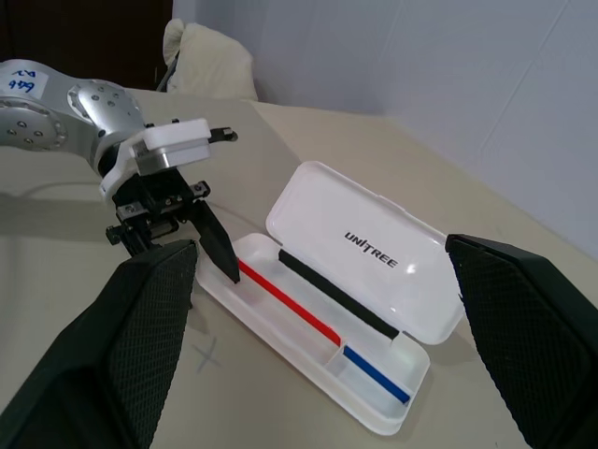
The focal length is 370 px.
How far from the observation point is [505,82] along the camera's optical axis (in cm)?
65.9

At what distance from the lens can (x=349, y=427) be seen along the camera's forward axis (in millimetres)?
237

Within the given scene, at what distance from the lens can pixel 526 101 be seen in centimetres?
63.4

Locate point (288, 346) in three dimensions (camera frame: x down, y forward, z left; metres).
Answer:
(0.088, 0.266, 0.004)

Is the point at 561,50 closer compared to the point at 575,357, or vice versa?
the point at 575,357

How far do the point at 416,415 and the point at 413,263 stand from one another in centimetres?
10.9

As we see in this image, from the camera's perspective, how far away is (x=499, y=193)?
685mm

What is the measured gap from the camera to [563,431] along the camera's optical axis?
61 millimetres

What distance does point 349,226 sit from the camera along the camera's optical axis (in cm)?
30.4

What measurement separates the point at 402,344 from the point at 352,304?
57 millimetres

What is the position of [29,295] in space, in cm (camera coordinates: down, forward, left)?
(5.1, 26.0, 18.9)

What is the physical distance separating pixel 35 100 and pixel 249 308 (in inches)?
8.48

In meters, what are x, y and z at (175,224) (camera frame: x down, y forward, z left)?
(0.001, 0.307, 0.099)

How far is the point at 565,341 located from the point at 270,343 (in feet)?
0.757

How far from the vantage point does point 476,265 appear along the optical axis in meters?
0.087

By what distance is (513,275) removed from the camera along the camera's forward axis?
73 mm

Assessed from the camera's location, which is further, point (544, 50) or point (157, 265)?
point (544, 50)

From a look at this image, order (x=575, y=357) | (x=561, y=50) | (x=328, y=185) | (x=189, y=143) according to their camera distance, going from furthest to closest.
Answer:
1. (x=561, y=50)
2. (x=328, y=185)
3. (x=189, y=143)
4. (x=575, y=357)

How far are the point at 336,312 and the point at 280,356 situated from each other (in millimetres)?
74

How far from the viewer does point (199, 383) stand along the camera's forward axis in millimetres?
240

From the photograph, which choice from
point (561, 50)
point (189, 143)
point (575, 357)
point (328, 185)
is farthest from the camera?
point (561, 50)

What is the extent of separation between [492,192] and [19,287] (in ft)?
2.346

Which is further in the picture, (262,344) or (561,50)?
(561,50)
